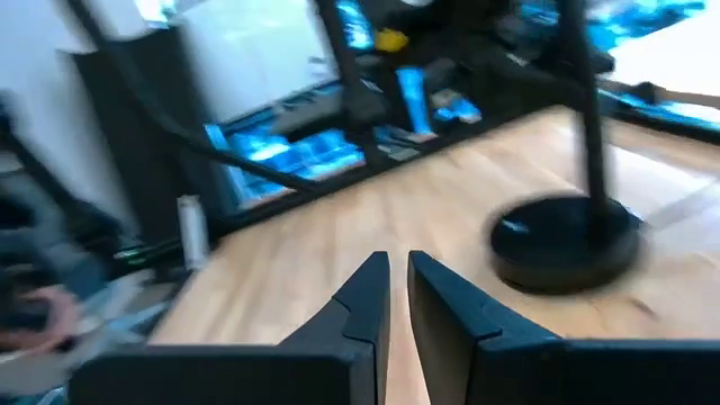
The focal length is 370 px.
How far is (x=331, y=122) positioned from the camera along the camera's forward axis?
1.031 metres

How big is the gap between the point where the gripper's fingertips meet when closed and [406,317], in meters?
0.249

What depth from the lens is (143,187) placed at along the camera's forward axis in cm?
262.1

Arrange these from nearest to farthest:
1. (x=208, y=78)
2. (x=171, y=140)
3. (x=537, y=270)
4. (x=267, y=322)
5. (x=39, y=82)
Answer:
(x=537, y=270), (x=267, y=322), (x=171, y=140), (x=39, y=82), (x=208, y=78)

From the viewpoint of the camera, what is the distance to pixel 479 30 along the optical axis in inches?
12.15

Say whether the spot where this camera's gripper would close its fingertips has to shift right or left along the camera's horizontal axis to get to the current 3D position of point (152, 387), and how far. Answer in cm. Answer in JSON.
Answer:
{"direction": "left", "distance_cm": 3.2}

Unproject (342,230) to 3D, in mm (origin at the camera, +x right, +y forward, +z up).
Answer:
(-37, 569, -37)

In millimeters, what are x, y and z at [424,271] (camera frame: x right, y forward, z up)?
(14, 89, -16)

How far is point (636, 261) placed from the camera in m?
0.289

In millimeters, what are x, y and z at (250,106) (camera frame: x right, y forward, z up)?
(-1001, 3134, 860)

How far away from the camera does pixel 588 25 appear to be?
25.0 centimetres

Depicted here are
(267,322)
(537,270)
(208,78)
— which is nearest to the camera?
(537,270)

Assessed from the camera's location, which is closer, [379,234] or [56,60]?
[379,234]

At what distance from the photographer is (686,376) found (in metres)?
0.035

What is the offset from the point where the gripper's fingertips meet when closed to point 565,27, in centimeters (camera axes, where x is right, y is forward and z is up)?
(12.7, 14.2, 14.2)

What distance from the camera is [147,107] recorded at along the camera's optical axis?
65.3 cm

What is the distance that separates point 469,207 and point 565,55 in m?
0.246

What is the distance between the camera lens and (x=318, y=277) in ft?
1.542

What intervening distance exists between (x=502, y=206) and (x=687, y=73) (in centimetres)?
50.3

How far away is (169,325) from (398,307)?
1.151ft

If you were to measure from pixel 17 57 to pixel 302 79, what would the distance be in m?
1.831

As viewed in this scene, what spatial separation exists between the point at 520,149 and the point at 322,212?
35.6 cm

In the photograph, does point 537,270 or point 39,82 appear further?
point 39,82

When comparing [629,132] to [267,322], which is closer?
[267,322]

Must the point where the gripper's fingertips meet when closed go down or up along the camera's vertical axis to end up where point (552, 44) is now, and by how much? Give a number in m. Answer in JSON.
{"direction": "up", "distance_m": 0.146}

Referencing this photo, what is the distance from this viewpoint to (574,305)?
0.280m

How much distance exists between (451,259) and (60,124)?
3.023m
